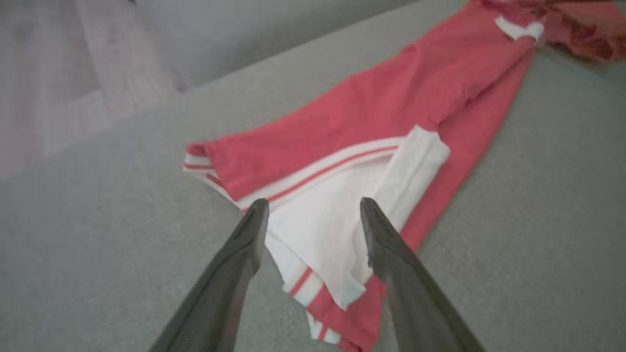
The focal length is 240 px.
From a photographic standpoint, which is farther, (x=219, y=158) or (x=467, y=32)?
(x=467, y=32)

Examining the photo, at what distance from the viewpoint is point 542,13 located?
0.29 meters

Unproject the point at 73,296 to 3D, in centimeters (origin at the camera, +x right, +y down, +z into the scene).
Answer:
(-16.2, 7.5, 15.3)

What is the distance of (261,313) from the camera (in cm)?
14.6

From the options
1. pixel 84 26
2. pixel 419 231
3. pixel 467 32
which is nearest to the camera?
pixel 419 231

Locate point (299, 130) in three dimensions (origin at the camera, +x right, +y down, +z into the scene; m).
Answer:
(-0.010, -0.043, 0.185)

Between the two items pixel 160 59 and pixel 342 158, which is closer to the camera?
pixel 342 158

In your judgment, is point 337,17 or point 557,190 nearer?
point 557,190

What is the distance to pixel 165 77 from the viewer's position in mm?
855

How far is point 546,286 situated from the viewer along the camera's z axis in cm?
15.5

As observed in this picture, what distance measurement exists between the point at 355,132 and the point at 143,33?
1.29 m

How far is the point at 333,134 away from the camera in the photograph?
0.609 ft

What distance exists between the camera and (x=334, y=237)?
146mm

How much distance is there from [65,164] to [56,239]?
0.09 metres

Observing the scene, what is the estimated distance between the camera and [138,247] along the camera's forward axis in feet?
0.55

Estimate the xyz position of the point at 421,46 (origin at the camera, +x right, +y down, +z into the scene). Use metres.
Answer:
(0.106, -0.137, 0.229)

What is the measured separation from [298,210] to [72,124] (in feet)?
3.23

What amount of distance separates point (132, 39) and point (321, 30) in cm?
100.1

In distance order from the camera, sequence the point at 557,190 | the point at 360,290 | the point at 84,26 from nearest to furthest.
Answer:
the point at 360,290
the point at 557,190
the point at 84,26

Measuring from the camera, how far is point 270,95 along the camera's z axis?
251 mm

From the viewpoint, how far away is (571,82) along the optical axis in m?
0.26

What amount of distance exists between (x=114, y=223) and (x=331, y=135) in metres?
0.18

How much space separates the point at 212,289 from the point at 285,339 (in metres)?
0.10
